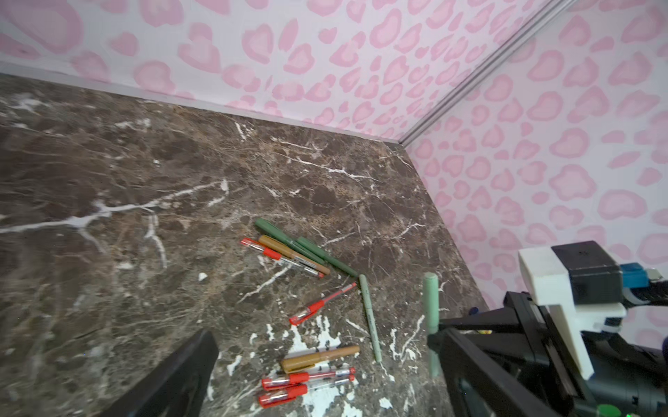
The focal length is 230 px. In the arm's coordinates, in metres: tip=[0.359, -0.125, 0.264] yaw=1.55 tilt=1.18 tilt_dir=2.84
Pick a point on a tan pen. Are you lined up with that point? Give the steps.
Tan pen: at (272, 244)
Going straight down, the gripper lands at: (203, 372)
Offset right in the image ≈ 0.055 m
Offset up in the image ≈ 0.163 m
Image right, in the arm's axes = (cos(yaw), sin(yaw)) = (cos(1.55), sin(1.55)) = (0.021, 1.000)
Image up, in the arm's axes = (-sin(yaw), cos(yaw)) = (-1.000, 0.021)
Move = offset right × image right + offset up × image up = 0.055 × (0.021, 1.000) + 0.163 × (-1.000, 0.021) = (-0.162, 0.058) m
Goal = tip + move = (0.359, -0.125) + (-0.162, 0.058) = (0.197, -0.067) m
Length of the move = √((-0.162)² + 0.058²) = 0.172 m
Lined up (within 0.02 m)? 0.172 ≥ 0.02, so no
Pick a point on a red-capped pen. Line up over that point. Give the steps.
Red-capped pen: at (247, 242)
Going straight down, the gripper lands at: (203, 372)
Offset right in the image ≈ 0.016 m
Offset up in the image ≈ 0.156 m
Image right, in the arm's axes = (cos(yaw), sin(yaw)) = (cos(1.55), sin(1.55)) = (0.021, 1.000)
Image up, in the arm's axes = (-sin(yaw), cos(yaw)) = (-1.000, 0.021)
Move = offset right × image right + offset up × image up = 0.016 × (0.021, 1.000) + 0.156 × (-1.000, 0.021) = (-0.156, 0.019) m
Goal = tip + move = (0.359, -0.125) + (-0.156, 0.019) = (0.203, -0.106) m
Length of the move = √((-0.156)² + 0.019²) = 0.157 m
Lined up to begin with (within 0.02 m)? 0.157 ≥ 0.02, so no
